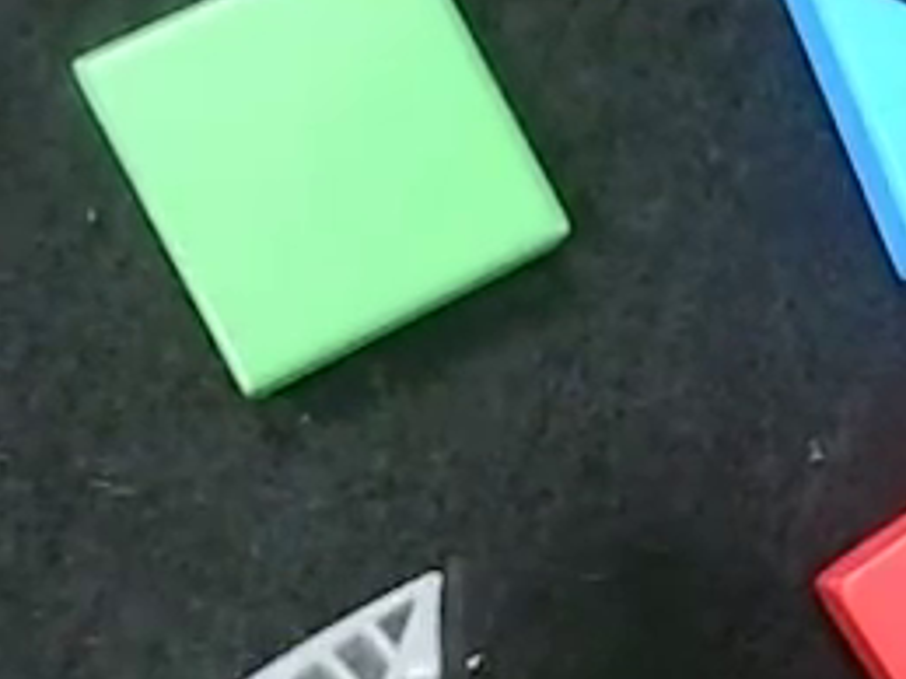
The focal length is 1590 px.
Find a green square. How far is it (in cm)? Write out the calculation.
Location: (316, 138)
Edge pixels: (157, 235), (483, 66)
Apparent size = √((483 − 157)² + (235 − 66)²) = 367 px
Physical size ≈ 3.5 cm
Depth = focal length × physical size / apparent size = 1590 × 3.5 / 367 = 15.2 cm
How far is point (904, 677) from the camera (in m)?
0.153
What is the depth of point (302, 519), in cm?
15.6
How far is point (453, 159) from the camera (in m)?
0.151
